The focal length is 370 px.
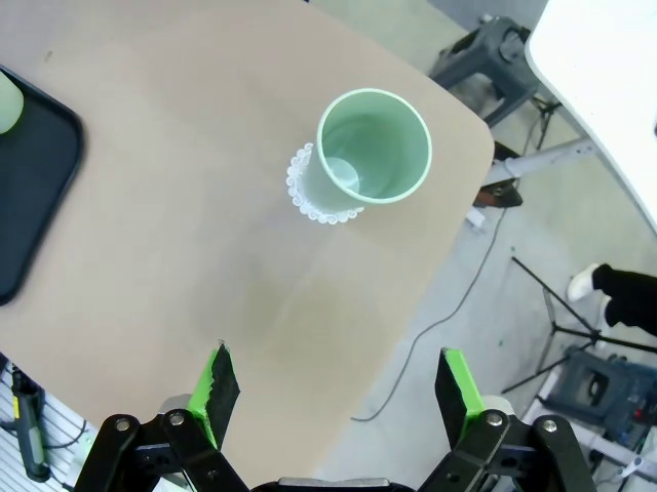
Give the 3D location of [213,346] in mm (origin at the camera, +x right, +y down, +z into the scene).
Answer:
(-131, 97, 388)

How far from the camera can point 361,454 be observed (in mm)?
1428

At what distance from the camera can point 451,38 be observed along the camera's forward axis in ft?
4.733

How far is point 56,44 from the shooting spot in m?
0.334

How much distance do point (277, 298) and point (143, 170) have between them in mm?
209

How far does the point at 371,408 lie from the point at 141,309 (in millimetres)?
1242

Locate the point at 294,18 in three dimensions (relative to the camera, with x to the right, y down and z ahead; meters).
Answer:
(-0.048, -0.305, 0.403)

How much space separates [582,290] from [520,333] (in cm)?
43.9

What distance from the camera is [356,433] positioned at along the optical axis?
4.660ft

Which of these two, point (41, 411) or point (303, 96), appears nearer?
point (303, 96)

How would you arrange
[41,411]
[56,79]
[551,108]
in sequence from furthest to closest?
[551,108] > [41,411] > [56,79]

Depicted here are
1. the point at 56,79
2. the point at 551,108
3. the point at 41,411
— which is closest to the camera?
the point at 56,79

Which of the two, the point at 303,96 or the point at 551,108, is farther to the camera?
the point at 551,108

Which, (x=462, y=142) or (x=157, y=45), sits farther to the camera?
(x=462, y=142)

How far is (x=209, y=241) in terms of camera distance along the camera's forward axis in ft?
1.269

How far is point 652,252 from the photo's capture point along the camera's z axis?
6.048 ft

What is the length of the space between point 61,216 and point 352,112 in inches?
13.47

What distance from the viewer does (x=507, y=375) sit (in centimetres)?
155.7

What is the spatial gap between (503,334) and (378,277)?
4.508ft

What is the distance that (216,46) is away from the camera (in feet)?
1.256

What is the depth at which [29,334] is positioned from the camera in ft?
1.106

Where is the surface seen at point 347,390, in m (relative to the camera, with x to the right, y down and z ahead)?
(0.019, 0.156, 0.423)

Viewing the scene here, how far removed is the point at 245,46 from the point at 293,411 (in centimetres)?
44.0
